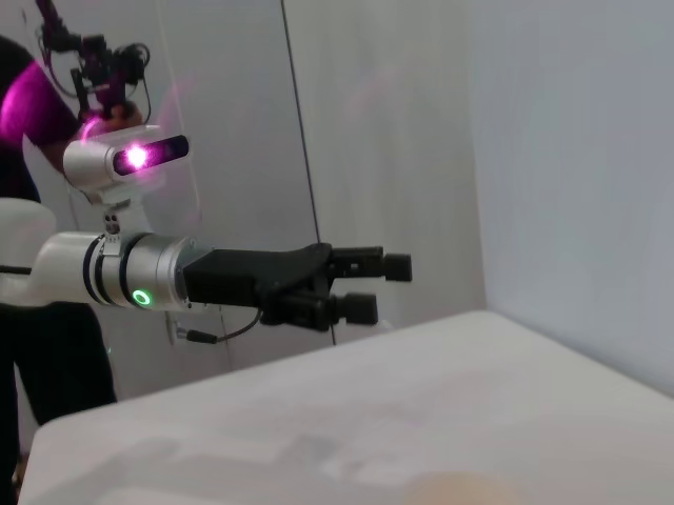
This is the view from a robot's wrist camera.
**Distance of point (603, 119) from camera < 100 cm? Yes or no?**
Yes.

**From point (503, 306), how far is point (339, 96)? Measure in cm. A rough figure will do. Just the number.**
93

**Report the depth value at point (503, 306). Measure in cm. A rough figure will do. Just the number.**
91

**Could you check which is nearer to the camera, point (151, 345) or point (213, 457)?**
point (213, 457)

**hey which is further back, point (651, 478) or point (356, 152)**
point (356, 152)

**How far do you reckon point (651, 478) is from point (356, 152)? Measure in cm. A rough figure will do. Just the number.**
124

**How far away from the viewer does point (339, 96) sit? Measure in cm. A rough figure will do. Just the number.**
166

